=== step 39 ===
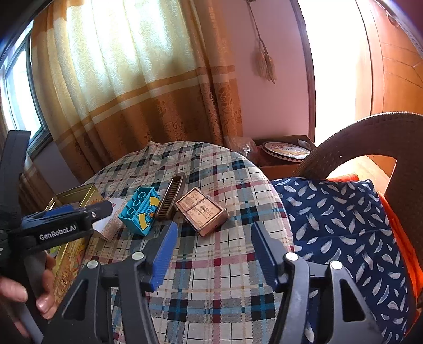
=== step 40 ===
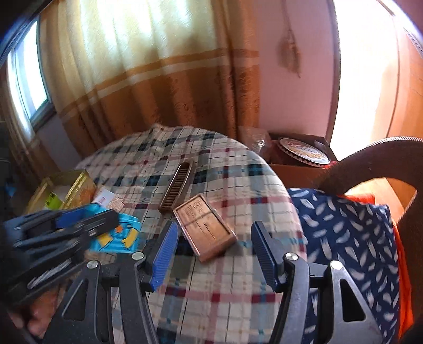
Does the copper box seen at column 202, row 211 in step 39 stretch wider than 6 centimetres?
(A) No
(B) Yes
(A)
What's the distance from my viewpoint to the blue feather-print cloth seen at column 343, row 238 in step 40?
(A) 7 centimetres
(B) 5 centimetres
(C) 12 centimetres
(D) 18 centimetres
(D)
